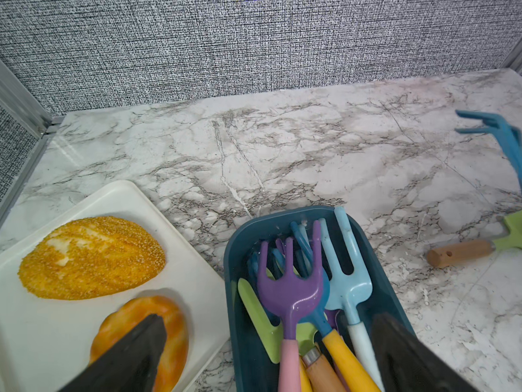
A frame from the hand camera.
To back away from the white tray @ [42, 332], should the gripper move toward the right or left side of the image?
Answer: Right
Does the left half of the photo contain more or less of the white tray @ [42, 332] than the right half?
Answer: More
